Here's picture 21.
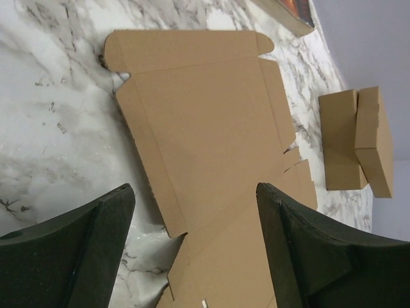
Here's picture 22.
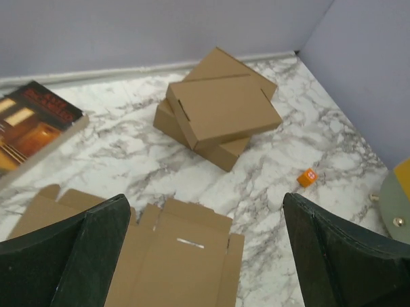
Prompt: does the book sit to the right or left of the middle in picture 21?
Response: right

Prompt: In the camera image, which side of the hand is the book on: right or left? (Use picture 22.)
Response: left

